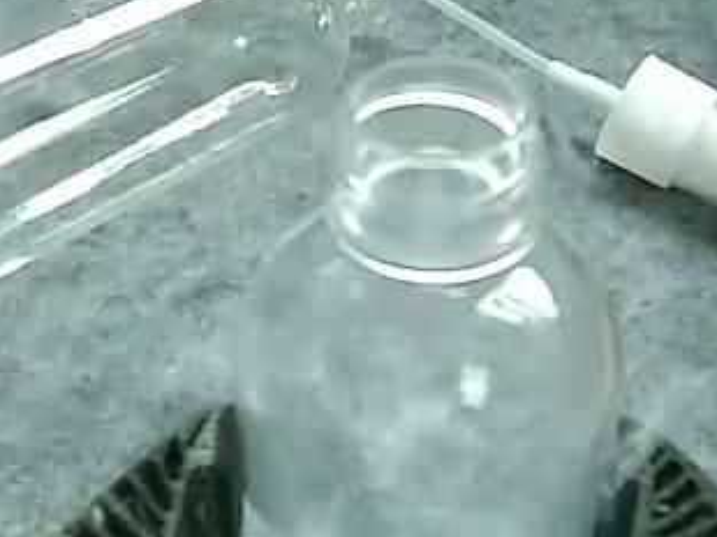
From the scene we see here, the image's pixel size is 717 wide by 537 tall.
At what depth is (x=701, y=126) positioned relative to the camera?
0.21 meters

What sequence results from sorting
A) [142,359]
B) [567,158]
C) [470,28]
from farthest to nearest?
[470,28]
[567,158]
[142,359]

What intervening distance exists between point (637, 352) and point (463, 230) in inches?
4.35

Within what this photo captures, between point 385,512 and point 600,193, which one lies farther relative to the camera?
point 600,193

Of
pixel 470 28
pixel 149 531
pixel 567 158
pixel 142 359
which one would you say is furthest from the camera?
pixel 470 28

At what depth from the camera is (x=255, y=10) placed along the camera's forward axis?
0.822 feet

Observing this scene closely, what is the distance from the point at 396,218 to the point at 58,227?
135 mm

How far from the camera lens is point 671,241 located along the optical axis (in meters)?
0.22

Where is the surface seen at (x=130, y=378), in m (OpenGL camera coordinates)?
(-0.044, -0.021, -0.202)

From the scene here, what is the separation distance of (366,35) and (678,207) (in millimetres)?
83

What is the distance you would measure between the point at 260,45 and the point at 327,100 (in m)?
0.03

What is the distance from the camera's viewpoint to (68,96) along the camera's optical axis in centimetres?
24.1

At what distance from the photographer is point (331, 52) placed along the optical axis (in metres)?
0.25

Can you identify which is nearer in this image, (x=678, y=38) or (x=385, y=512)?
(x=385, y=512)

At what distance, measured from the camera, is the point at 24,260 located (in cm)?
21.7

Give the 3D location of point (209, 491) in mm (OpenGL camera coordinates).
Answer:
(-17, -25, -117)

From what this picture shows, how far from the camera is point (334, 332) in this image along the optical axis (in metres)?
0.11

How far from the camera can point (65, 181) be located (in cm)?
22.8

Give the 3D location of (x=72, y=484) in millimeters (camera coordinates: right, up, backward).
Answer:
(-52, -39, -191)

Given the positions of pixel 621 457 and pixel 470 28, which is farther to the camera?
pixel 470 28

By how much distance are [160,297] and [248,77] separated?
61mm

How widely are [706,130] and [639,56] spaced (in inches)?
1.72

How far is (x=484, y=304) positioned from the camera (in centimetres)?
10.8
